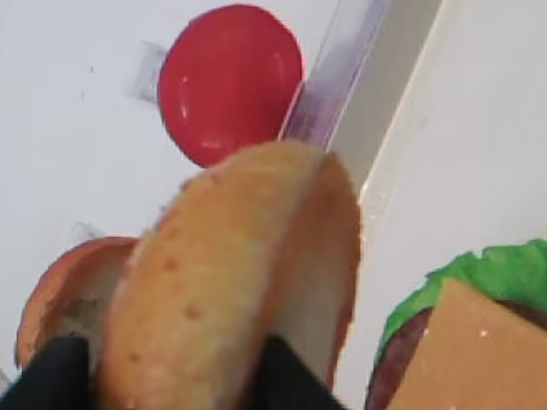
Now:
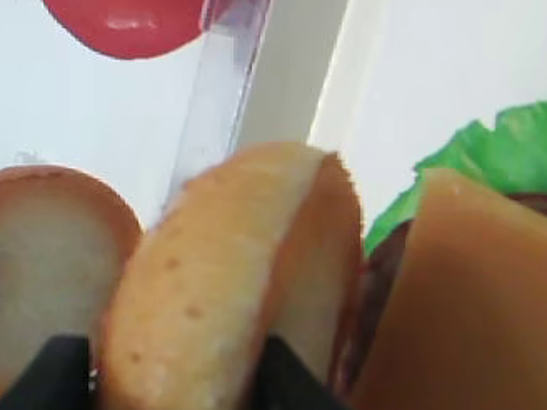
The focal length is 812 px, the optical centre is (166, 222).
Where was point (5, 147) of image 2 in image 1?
[57, 213]
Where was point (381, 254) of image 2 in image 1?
[406, 328]
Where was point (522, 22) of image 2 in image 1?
[498, 189]
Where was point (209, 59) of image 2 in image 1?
hidden
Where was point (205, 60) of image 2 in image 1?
hidden
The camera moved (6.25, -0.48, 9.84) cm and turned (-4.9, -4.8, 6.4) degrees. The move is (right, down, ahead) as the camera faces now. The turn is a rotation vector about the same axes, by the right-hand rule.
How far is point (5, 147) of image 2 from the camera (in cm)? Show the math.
Same point in image 1: (57, 213)
Lens distortion: small
Corrected for the turn = (57, 213) rotated by (4.9, 4.8, -6.4) degrees = (121, 152)
Parallax in x = 121 - 5 = 116 px
Pixels from centre = 121 - 166 = -45 px
Depth = (focal length × move right - pixels from centre × move ahead) / parallax = (812 × 6.25 - (-45) × 9.84) / 116 = (5075 - (-442.8)) / 116 = 5517.8 / 116 = 47.6 cm
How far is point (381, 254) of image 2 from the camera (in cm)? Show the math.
Same point in image 1: (406, 328)
Lens distortion: small
Corrected for the turn = (406, 328) rotated by (4.9, 4.8, -6.4) degrees = (487, 228)
Parallax in x = 487 - 381 = 106 px
Pixels from centre = 487 - 166 = 321 px
Depth = (focal length × move right - pixels from centre × move ahead) / parallax = (812 × 6.25 - 321 × 9.84) / 106 = (5075 - 3158.64) / 106 = 1916.36 / 106 = 18.1 cm
